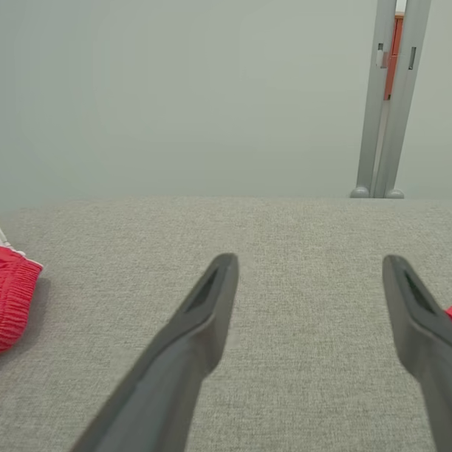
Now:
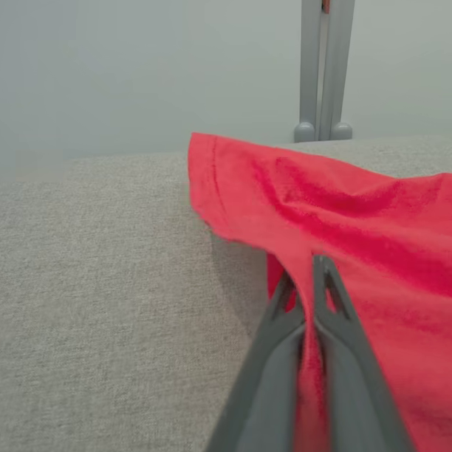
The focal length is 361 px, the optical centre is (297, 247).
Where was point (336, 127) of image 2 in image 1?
[389, 193]
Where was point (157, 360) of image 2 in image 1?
[239, 344]
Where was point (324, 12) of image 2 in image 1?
[386, 99]
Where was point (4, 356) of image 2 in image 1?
[116, 327]
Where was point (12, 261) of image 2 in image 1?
[126, 261]
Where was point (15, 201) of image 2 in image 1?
[127, 220]
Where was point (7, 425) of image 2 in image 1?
[117, 376]
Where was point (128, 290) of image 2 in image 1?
hidden
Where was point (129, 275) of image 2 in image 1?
hidden
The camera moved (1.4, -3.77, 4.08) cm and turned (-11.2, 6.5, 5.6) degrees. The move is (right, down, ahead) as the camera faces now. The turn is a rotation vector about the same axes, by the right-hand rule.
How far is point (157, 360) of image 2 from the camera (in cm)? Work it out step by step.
Same point in image 1: (239, 344)
Lens distortion: small
Without the rotation = (239, 344) rotated by (11.2, -6.5, -5.6) degrees = (205, 280)
Shift in y = 280 − 360 = -80 px
Pixels from centre = 280 − 247 = 33 px
Depth = (focal length × move down − pixels from centre × move ahead) ÷ shift = (361 × (-3.77) − 33 × 4.08) ÷ (-80) = (-1360.97 − 134.64) ÷ (-80) = -1495.61 ÷ (-80) = 18.7 cm
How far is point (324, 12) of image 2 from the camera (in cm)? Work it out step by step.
Same point in image 1: (386, 99)
Lens distortion: small
Without the rotation = (386, 99) rotated by (11.2, -6.5, -5.6) degrees = (331, 5)
Shift in x = 331 − 324 = 7 px, too small to triangulate
Depth by eye ≈ 55.2 cm
